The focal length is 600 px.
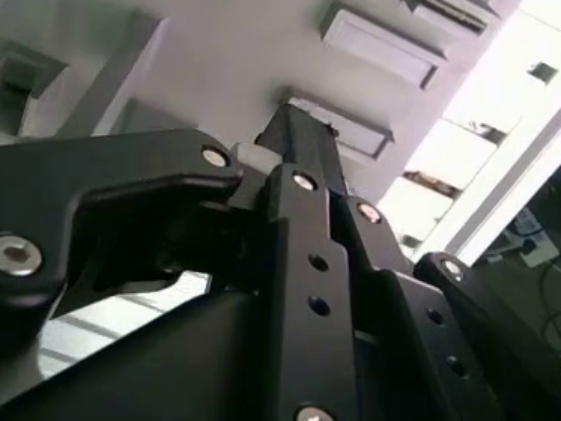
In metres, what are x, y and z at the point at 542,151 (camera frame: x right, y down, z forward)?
(0.140, -0.032, 0.322)

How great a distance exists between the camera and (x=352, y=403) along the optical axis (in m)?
0.073

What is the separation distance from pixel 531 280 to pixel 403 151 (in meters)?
1.302

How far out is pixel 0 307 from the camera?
67 mm

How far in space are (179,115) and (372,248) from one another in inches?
7.97

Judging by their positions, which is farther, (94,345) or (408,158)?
(94,345)

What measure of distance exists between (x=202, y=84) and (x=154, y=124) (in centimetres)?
3.4

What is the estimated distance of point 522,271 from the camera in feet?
4.797

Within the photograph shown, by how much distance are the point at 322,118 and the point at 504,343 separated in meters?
0.197

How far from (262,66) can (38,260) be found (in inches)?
8.90

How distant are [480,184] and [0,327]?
0.302 m

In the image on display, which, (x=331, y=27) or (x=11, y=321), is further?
(x=331, y=27)

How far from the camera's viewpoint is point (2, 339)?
70mm

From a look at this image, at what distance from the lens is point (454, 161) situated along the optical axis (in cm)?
32.4

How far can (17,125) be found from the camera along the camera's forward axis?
0.272 metres

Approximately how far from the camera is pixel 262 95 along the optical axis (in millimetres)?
293

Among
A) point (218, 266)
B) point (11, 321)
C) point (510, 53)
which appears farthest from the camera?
point (510, 53)

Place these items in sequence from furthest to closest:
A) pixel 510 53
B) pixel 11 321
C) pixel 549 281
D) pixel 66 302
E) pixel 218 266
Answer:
1. pixel 549 281
2. pixel 510 53
3. pixel 218 266
4. pixel 66 302
5. pixel 11 321

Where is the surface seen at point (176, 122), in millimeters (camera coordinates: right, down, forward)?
(-53, -45, 302)

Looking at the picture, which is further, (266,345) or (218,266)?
(218,266)

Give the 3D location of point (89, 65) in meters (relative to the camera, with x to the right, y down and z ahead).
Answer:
(-0.094, -0.071, 0.286)

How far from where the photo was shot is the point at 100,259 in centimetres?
10.3

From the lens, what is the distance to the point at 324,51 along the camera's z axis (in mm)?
280
